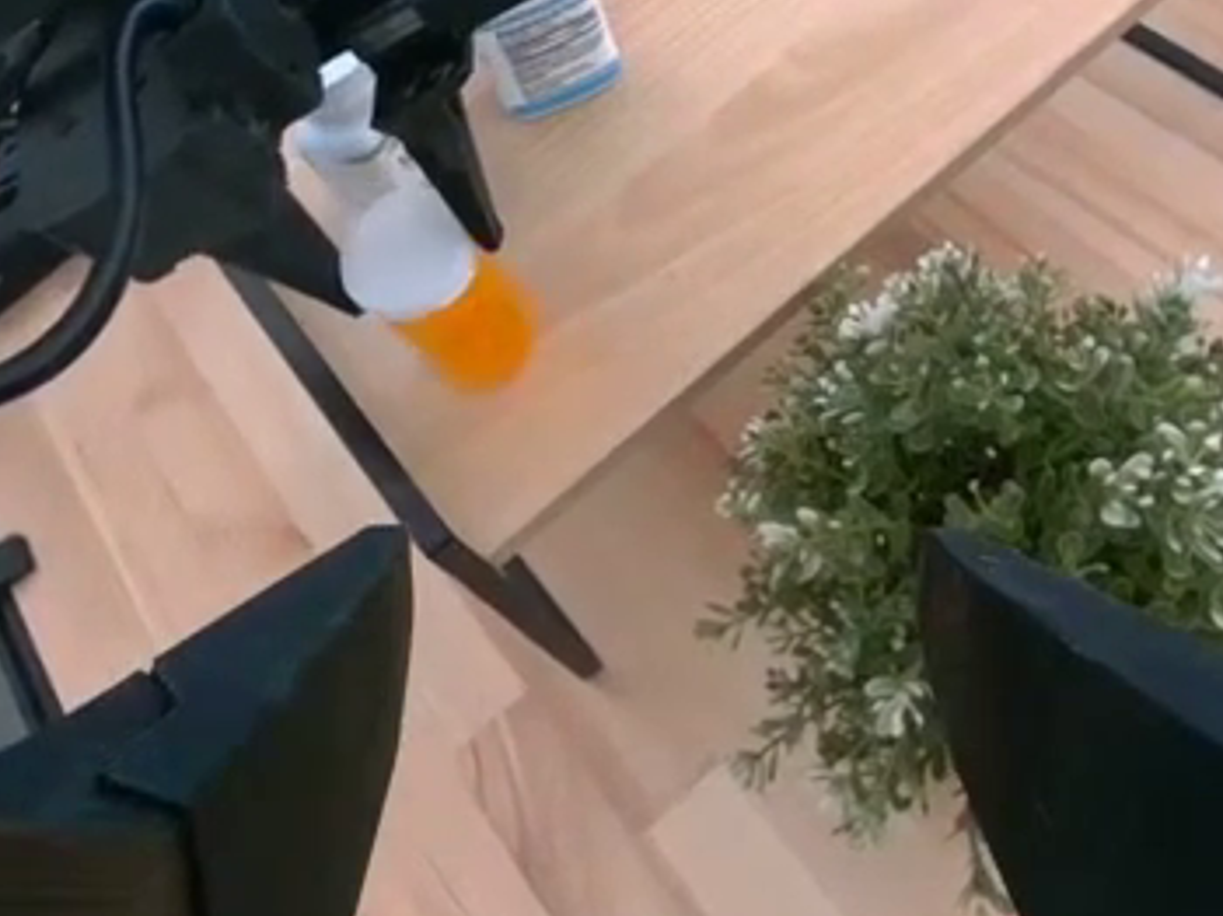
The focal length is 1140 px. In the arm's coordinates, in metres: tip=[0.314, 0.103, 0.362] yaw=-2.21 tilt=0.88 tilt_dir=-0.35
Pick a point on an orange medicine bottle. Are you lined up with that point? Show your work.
Orange medicine bottle: pixel (466, 316)
Spot straight below the gripper: (921, 854)
Offset right in the picture: about -0.111 m
Offset up in the picture: about 0.151 m
Picture right, in the arm's axes = (cos(yaw), sin(yaw)) = (cos(-2.21), sin(-2.21)) = (-0.597, -0.803)
Picture up, in the arm's axes = (-sin(yaw), cos(yaw)) = (0.803, -0.597)
Move = offset right * picture right + offset up * picture up = -0.111 * (-0.597, -0.803) + 0.151 * (0.803, -0.597) = (0.188, -0.001) m
Goal = tip + move = (0.314, 0.103) + (0.188, -0.001) = (0.502, 0.102) m
Length of the move = sqrt(0.188^2 + (-0.001)^2) = 0.188 m
Lined up (within 0.02 m)? 0.188 >= 0.02, so no
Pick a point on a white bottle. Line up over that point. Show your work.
White bottle: pixel (553, 36)
Spot straight below the gripper: (921, 854)
Offset right in the picture: about -0.085 m
Offset up in the picture: about 0.271 m
Picture right, in the arm's axes = (cos(yaw), sin(yaw)) = (cos(-2.21), sin(-2.21)) = (-0.597, -0.803)
Picture up, in the arm's axes = (-sin(yaw), cos(yaw)) = (0.803, -0.597)
Move = offset right * picture right + offset up * picture up = -0.085 * (-0.597, -0.803) + 0.271 * (0.803, -0.597) = (0.268, -0.094) m
Goal = tip + move = (0.314, 0.103) + (0.268, -0.094) = (0.582, 0.009) m
Length of the move = sqrt(0.268^2 + (-0.094)^2) = 0.284 m
Lined up to begin with (within 0.02 m)? 0.284 >= 0.02, so no
